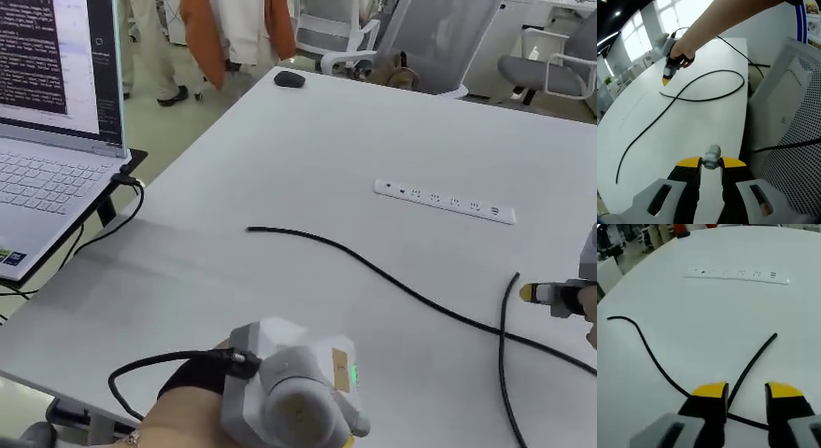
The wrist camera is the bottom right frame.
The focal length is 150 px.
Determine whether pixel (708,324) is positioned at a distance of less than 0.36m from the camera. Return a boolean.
True
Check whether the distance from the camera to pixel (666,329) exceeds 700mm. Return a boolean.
False
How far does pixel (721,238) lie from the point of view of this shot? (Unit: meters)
0.588m, roughly.
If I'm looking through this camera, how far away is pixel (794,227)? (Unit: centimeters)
Around 170.6cm.
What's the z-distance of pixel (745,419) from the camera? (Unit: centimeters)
I'd estimate 16.4cm.
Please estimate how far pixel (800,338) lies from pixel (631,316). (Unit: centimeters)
About 42.3cm.
